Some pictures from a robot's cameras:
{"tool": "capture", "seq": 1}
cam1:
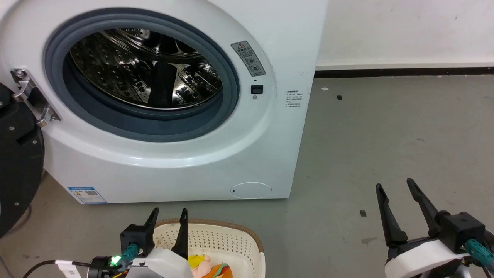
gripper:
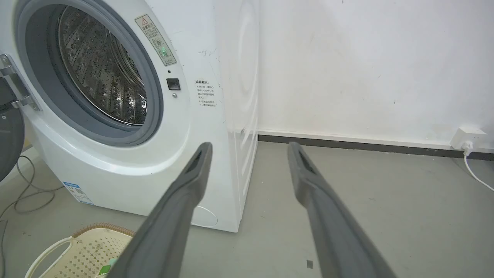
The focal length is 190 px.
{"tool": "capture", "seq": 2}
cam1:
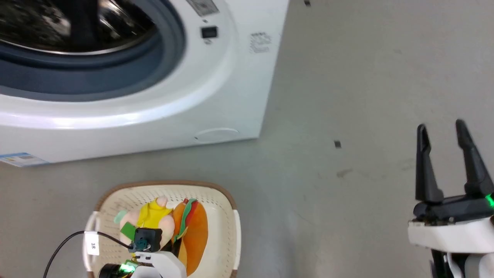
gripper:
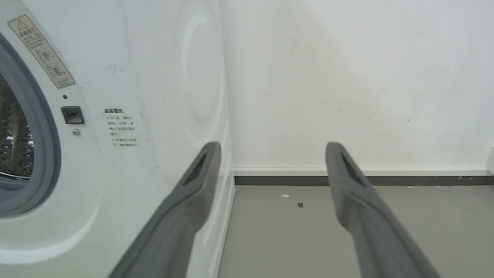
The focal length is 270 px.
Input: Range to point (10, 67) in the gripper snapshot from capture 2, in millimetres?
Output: 305
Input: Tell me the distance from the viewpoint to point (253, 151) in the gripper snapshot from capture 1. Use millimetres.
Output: 821
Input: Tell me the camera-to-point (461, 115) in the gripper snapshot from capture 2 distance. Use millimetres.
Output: 769
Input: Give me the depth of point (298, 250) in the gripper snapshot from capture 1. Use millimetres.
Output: 560
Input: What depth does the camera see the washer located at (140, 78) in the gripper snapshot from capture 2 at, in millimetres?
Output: 278
